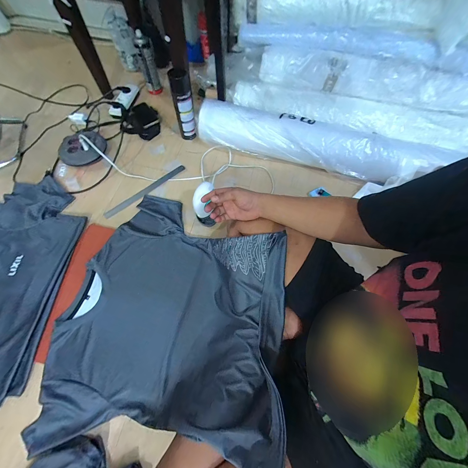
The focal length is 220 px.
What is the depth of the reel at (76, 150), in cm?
80.9
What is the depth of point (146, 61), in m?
0.902
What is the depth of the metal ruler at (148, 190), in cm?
76.7
